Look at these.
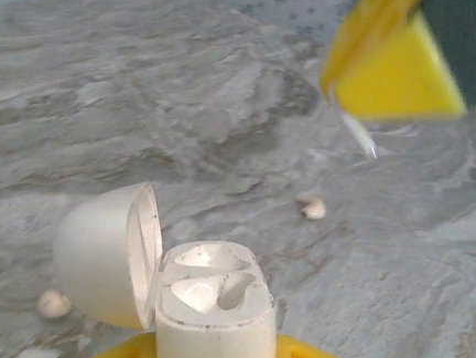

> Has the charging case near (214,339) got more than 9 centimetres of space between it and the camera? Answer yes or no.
no
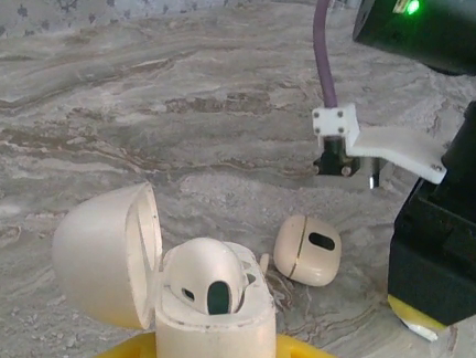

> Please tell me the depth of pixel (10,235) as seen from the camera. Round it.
28 centimetres
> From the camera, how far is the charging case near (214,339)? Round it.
6 centimetres
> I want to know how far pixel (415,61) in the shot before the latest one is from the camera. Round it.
14 centimetres
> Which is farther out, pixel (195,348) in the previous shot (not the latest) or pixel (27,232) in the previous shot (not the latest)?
pixel (27,232) in the previous shot (not the latest)
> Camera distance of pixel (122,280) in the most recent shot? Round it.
6 centimetres
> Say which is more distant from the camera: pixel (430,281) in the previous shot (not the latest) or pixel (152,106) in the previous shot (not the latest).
pixel (152,106) in the previous shot (not the latest)
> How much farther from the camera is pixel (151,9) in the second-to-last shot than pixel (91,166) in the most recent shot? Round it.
30 centimetres
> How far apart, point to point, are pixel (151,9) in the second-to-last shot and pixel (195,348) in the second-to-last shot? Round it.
66 centimetres
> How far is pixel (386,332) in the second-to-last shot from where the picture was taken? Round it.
28 centimetres
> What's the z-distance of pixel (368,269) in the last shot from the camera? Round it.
32 centimetres
